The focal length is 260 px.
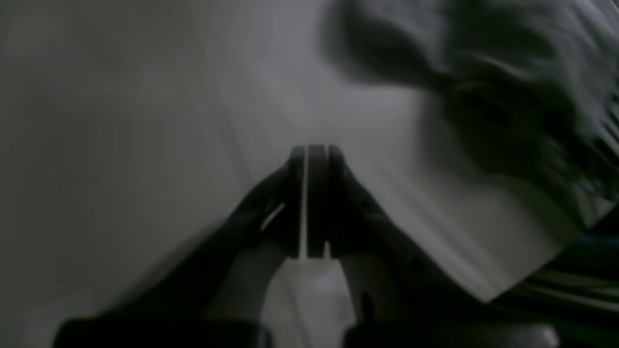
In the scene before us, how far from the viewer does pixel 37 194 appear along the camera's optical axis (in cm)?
11.0

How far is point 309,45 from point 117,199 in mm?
125

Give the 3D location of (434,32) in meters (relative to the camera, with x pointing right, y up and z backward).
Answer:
(0.077, 0.093, -0.167)

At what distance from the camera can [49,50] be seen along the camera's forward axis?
113 millimetres

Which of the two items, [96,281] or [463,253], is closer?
[96,281]

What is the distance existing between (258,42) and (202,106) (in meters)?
0.047

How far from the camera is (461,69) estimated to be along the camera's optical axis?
16.6 centimetres

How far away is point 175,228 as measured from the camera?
4.90 inches

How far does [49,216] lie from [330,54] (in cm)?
15.7

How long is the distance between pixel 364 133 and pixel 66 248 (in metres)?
0.155

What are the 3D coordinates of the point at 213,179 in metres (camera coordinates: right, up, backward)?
(-0.051, -0.001, -0.131)

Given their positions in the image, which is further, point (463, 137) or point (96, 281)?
point (463, 137)

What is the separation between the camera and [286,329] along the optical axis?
0.136 m

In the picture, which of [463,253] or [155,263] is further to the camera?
[463,253]

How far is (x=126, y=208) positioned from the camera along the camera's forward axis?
0.391 ft

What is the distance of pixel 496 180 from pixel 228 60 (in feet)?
0.622

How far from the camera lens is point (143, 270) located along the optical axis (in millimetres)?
120

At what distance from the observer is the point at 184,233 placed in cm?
12.5

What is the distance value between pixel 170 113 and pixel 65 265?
0.080 m

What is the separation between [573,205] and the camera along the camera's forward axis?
7.98 inches

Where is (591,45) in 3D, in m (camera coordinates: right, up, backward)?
(0.178, 0.084, -0.164)
